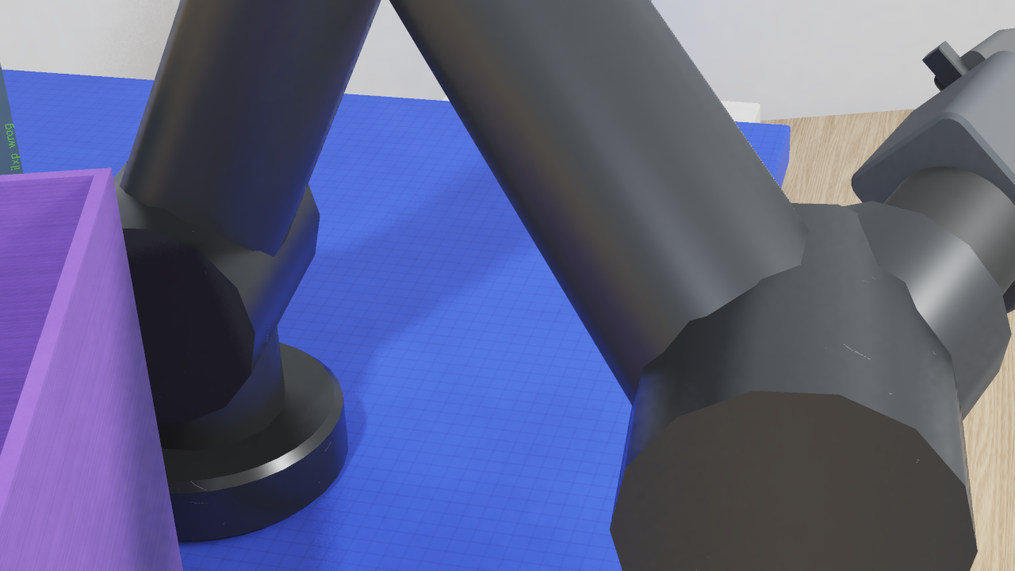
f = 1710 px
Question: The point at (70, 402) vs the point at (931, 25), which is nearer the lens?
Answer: The point at (70, 402)

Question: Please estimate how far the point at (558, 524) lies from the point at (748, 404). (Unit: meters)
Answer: About 0.347 m

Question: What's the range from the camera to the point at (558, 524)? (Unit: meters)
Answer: About 0.789 m

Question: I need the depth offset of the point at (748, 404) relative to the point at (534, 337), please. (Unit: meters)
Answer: About -0.478 m

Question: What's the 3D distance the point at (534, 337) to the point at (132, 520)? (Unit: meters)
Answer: About 0.349 m

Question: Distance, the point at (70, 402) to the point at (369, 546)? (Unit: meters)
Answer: About 0.267 m

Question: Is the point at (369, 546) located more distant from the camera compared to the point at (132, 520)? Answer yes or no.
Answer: Yes

